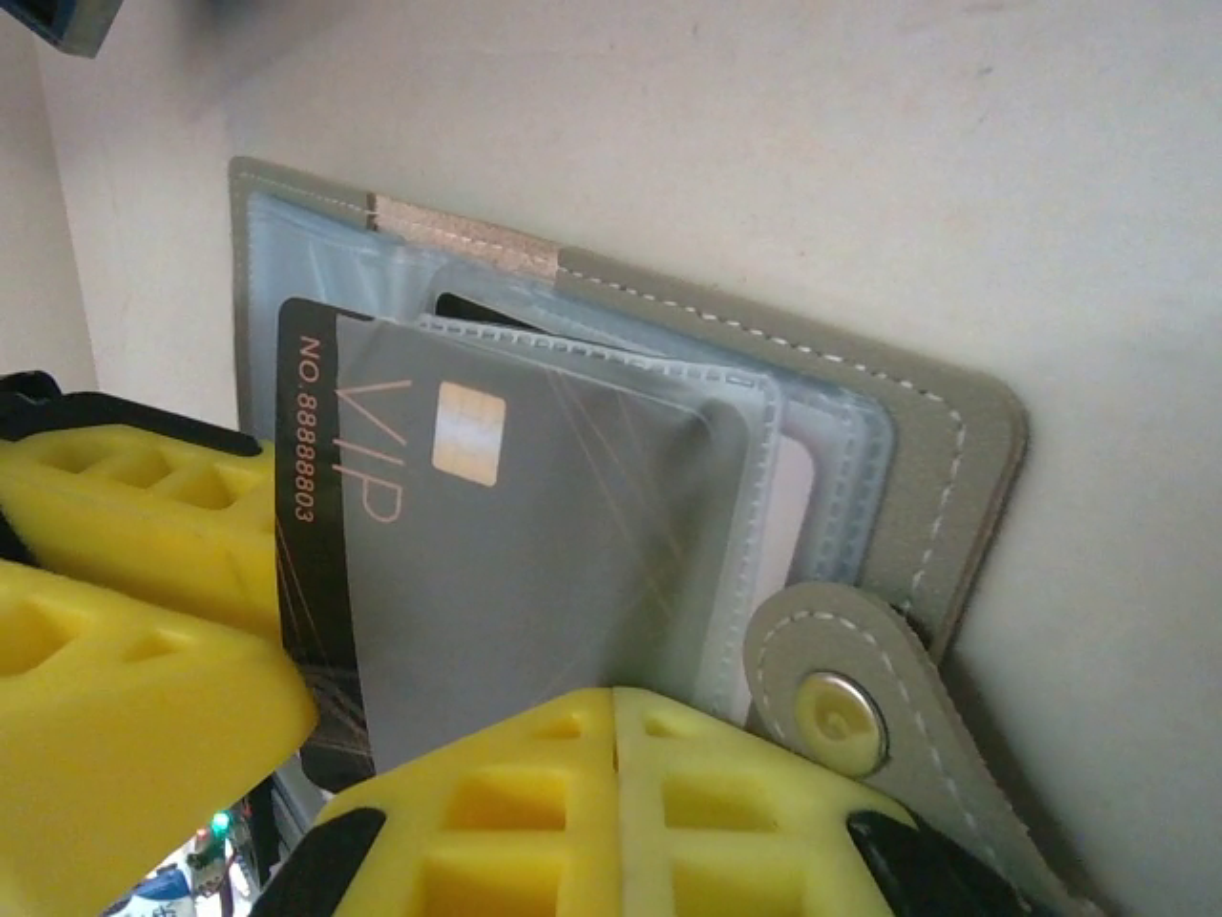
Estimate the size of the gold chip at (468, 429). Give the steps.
Real size: about 1.1 cm
Edge pixels: (461, 478), (474, 389)
Size in the image = sqrt((474 - 461)^2 + (478 - 389)^2) = 90 px
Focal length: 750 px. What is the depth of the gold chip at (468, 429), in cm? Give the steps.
Distance from the camera = focal length * real size / size in the image = 750 * 1.1 / 90 = 9.2 cm
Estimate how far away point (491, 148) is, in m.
0.112
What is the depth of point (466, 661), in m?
0.100
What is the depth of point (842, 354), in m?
0.071
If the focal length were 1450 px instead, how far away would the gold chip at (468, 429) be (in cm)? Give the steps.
Distance from the camera = focal length * real size / size in the image = 1450 * 1.1 / 90 = 17.7 cm
